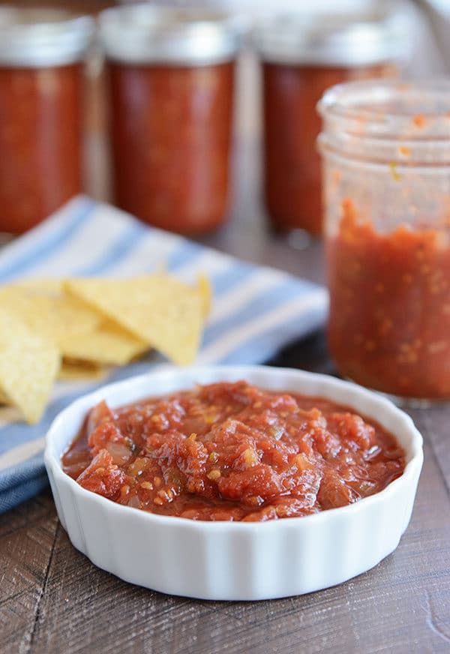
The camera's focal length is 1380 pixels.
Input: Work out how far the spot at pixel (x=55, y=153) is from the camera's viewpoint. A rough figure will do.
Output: That's 30 in.
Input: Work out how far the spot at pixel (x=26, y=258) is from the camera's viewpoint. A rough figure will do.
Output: That's 28 in.
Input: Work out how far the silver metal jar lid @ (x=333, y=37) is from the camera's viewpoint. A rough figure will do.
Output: That's 28 in.
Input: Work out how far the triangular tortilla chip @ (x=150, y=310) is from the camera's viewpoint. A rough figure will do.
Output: That's 24 in.
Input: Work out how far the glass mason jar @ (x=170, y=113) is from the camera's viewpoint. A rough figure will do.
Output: That's 29 in.
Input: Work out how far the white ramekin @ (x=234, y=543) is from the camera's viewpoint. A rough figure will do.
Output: That's 18 in.
